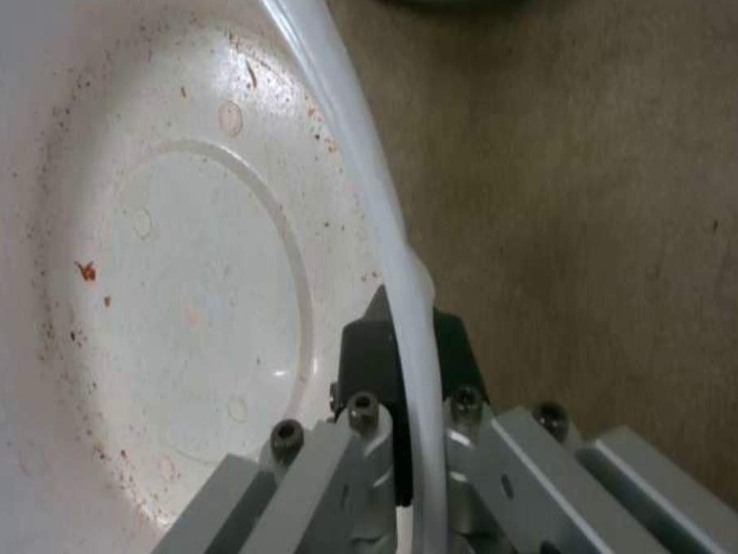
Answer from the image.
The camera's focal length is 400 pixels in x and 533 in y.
what depth is the white container at pixel [162, 284] at
I need it in cm. -> 18.4 cm
Please tell me the depth of the point at [384, 86] as seen from the camera. I need it in cm. -> 75.8 cm
Let me know the depth of the point at [628, 278]. I need it in cm. -> 66.9 cm
Do you think the point at [487, 349] or the point at [44, 280] is closer to the camera? -> The point at [44, 280]
